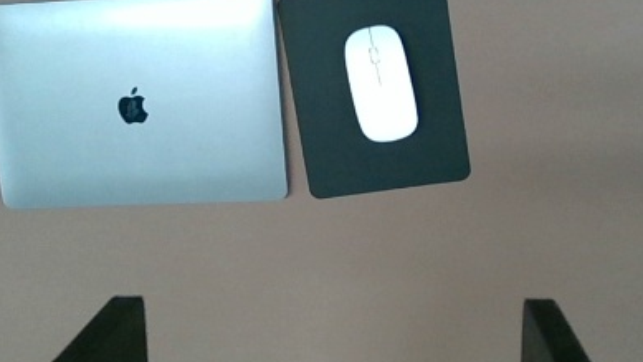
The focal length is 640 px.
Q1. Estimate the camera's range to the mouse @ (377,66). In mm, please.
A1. 614 mm

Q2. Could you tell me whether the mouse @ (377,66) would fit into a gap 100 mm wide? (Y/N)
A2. Y

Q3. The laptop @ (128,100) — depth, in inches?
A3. 25.3 in

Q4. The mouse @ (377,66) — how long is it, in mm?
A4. 114 mm

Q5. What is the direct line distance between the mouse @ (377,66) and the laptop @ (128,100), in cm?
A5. 25.5 cm

